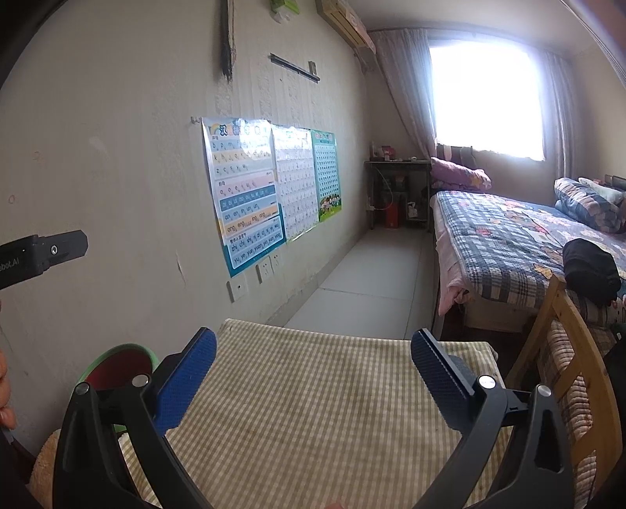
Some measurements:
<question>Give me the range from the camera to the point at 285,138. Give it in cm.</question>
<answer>106.0 cm</answer>
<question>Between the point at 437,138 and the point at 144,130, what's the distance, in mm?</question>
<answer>2737 mm</answer>
